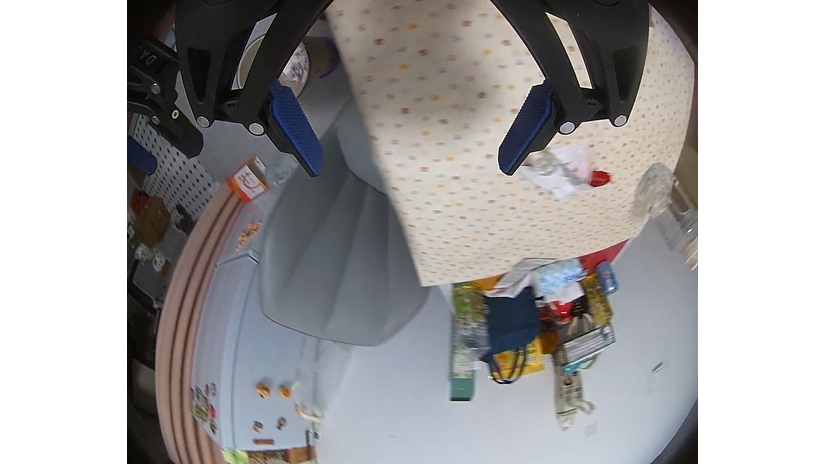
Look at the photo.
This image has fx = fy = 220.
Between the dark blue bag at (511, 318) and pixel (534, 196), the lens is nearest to pixel (534, 196).
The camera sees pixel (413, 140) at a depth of 10.0 inches.
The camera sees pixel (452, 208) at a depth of 13.8 inches.
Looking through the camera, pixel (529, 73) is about 6.7 inches away.
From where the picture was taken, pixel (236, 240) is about 35.0 inches away.
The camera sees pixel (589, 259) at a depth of 20.7 inches.
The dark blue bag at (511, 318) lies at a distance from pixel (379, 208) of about 20.8 inches.
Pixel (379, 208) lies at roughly 26.9 inches from the camera.
